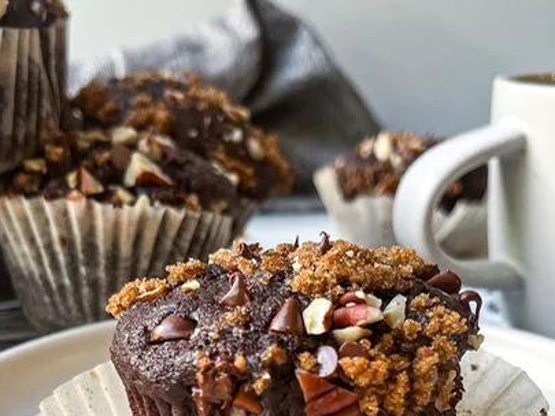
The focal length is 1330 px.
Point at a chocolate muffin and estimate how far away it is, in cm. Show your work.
Pixel: (295, 390)
Edges: (130, 404), (459, 377)
Size in pixels = √((459 − 130)² + (404 − 377)²) = 330 px
Physical size ≈ 6.5 cm
Distance from the camera = focal length × physical size / size in pixels = 1330 × 6.5 / 330 = 26.2 cm
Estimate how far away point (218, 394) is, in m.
0.250
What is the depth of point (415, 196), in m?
0.351
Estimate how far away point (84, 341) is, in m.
0.348
